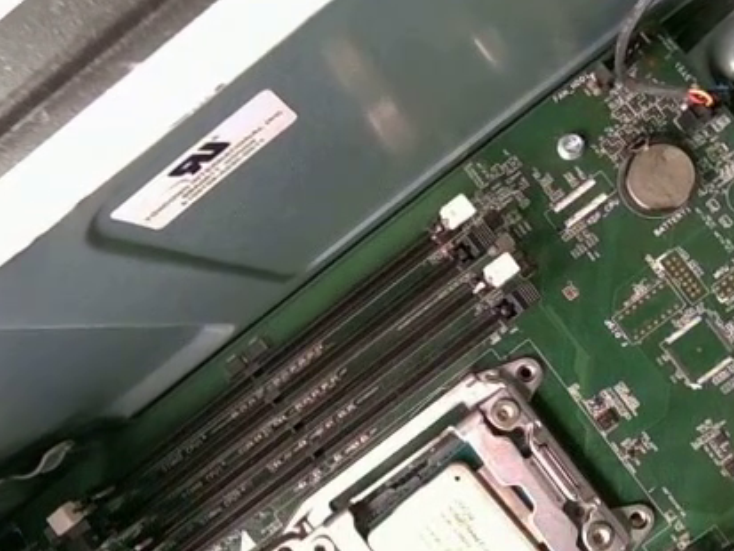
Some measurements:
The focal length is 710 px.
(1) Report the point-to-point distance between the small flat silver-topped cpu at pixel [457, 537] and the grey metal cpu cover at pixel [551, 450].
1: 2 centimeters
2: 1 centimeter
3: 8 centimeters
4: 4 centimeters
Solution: 4
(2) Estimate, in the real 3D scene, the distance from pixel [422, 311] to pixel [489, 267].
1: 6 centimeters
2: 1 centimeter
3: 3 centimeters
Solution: 3
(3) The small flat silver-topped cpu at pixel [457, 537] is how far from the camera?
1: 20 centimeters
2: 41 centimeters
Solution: 1
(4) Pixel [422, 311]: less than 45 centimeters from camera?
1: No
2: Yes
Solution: 2
